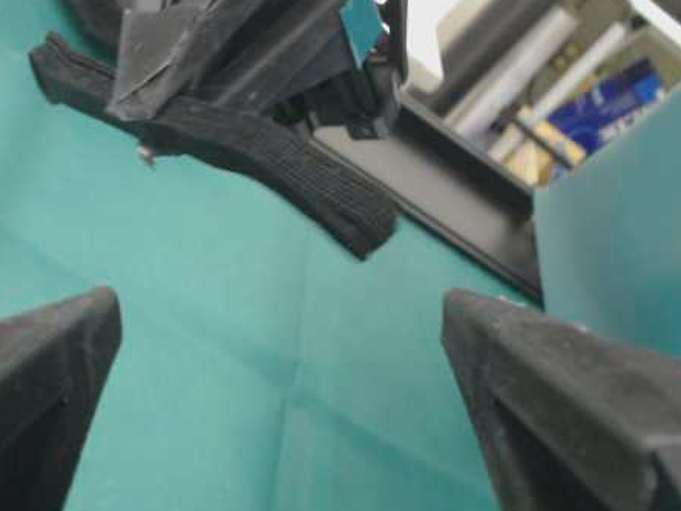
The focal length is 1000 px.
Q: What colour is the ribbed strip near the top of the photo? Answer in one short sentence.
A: The ribbed strip is black.
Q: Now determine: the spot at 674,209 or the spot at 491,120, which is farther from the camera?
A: the spot at 491,120
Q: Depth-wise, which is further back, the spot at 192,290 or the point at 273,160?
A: the spot at 192,290
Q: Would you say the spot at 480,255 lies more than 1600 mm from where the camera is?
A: no
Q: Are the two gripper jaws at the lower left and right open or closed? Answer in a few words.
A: Open, with a gap between
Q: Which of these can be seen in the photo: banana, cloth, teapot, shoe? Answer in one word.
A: Cloth
